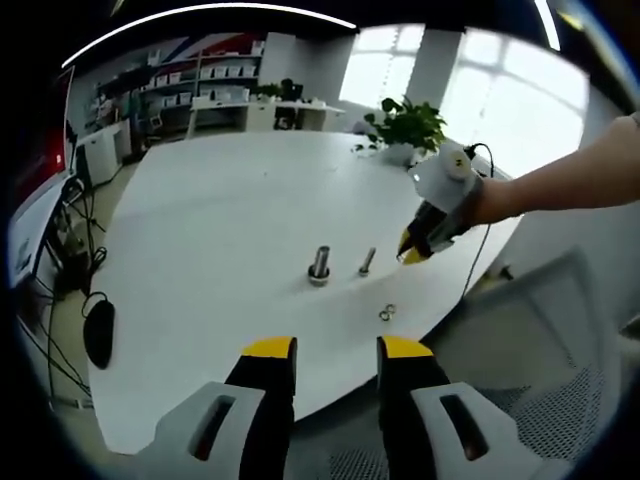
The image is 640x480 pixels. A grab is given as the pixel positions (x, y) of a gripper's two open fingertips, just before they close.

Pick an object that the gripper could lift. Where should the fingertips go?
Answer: [[301, 260], [339, 269]]

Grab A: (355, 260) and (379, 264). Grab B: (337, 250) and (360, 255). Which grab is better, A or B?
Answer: A

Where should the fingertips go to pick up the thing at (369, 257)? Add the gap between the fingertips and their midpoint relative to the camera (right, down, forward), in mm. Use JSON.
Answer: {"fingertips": [[363, 252], [372, 272]], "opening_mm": 46, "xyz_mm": [60, 31, 362]}

